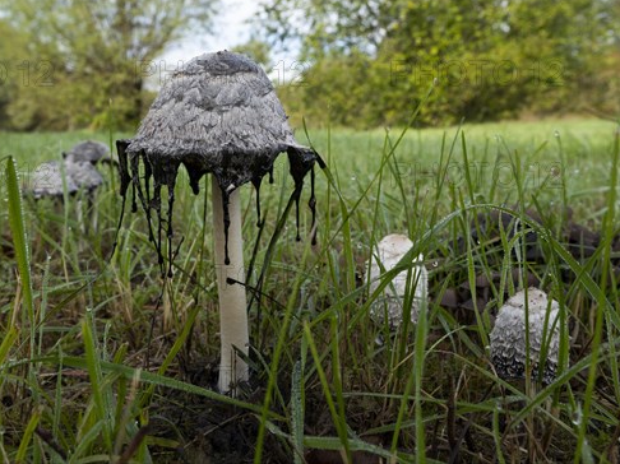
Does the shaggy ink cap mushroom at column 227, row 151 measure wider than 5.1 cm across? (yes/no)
yes

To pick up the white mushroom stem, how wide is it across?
about 1.2 cm

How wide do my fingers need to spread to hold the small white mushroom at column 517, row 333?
about 3.6 cm

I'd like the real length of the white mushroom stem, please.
about 10.9 cm

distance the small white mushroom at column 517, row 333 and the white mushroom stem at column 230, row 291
about 15.1 cm

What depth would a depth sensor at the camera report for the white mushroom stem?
about 32.6 cm

